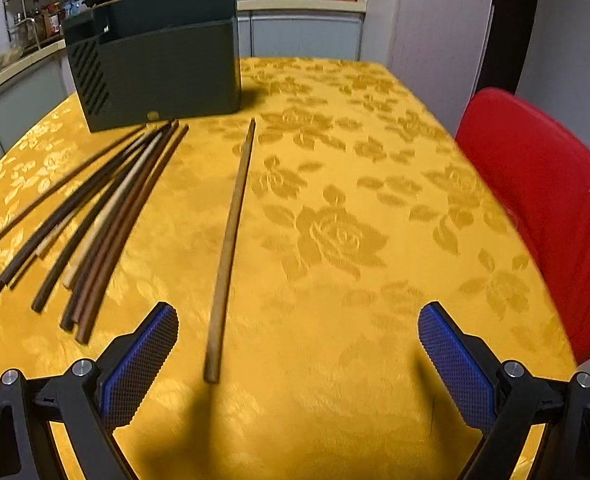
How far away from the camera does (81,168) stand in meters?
0.252

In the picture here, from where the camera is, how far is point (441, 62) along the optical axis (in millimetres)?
680

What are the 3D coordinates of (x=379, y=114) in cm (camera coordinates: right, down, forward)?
(10.4, -15.4, 33.5)

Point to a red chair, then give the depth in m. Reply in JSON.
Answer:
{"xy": [549, 212], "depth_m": 0.472}

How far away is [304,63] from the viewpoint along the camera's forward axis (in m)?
0.477

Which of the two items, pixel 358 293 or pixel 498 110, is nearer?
pixel 358 293

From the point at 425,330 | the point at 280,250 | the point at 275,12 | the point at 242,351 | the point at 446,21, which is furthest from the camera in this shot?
the point at 275,12

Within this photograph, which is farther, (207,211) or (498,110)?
(498,110)

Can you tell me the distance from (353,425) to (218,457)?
0.065 meters

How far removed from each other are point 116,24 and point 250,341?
1.234 ft

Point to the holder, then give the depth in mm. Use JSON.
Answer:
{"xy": [166, 62], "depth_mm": 261}

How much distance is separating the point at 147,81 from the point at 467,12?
85.0cm

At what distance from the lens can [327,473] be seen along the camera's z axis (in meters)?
0.104

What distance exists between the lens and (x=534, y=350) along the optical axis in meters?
0.137

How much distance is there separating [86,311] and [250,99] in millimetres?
317

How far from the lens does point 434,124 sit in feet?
1.079

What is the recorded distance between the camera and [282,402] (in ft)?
0.422

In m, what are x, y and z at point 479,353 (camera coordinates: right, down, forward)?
(0.056, 0.036, 0.074)

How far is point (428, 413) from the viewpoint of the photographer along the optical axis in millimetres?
122
